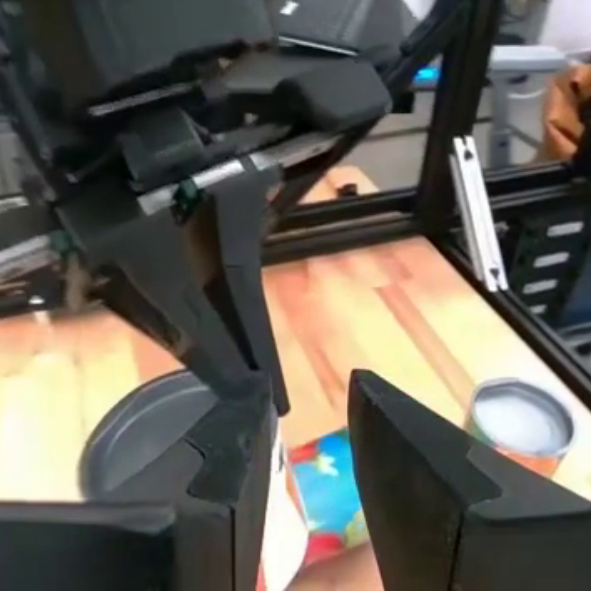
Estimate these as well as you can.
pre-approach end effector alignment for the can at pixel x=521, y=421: Right: 0.16 metres and down: 0.14 metres
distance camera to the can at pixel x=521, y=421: 0.34 metres
